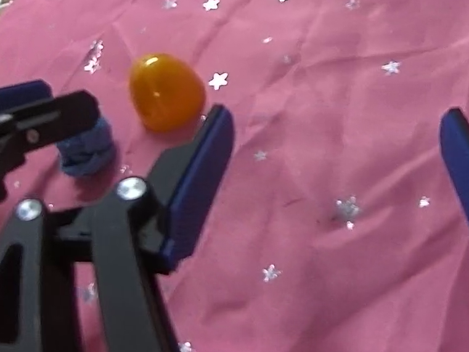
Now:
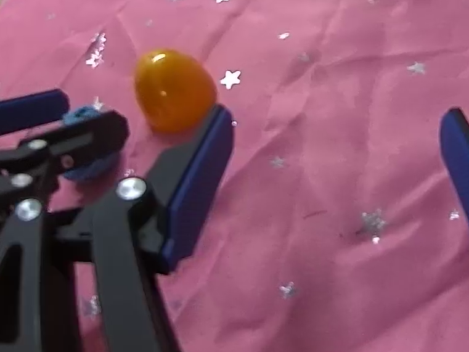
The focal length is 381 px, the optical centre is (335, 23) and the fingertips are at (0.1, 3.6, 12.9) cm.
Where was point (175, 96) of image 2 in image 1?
[167, 97]
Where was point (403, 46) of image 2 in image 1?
[379, 47]
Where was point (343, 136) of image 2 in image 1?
[321, 130]
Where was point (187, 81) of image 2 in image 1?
[178, 83]
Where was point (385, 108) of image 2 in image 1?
[360, 105]
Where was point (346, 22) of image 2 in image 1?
[325, 26]
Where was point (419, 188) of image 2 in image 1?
[391, 176]
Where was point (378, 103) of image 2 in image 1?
[354, 100]
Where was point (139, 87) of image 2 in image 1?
[134, 89]
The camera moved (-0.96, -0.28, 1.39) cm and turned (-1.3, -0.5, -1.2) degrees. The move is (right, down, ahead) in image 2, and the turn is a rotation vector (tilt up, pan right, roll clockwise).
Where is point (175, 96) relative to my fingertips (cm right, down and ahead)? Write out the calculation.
Match in image 1: (167, 97)
Lens distortion: too large to triangulate
Depth by eye ~ 16.3 cm
Right of the camera ~ -7.4 cm
Down from the camera ~ 3.4 cm
Offset = (right, down, depth) - fingertips = (-7.4, 3.4, 16.3) - (0.1, 3.6, 12.9) = (-7.5, -0.2, 3.4) cm
Between the fingers? no
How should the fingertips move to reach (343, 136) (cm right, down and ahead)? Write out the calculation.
Match in image 1: (321, 130)
Lens distortion: small
With the camera's turn undone = (321, 130) rotated by (1.3, 0.5, 1.2) degrees = (322, 120)
Disparity in x = 322 - 343 = -21 px
Pixels from centre = 322 - 335 = -13 px
Depth = (focal length * move right - pixels from centre * move ahead) / disparity = (381 * (-0.96) - (-13) * 1.39) / (-21) = (-365.76 - (-18.07)) / (-21) = -347.69 / (-21) = 16.6 cm
Right of the camera ~ 0.4 cm
Down from the camera ~ 5.1 cm
Offset = (right, down, depth) - fingertips = (0.4, 5.1, 16.6) - (0.1, 3.6, 12.9) = (0.3, 1.5, 3.7) cm
Between the fingers? no
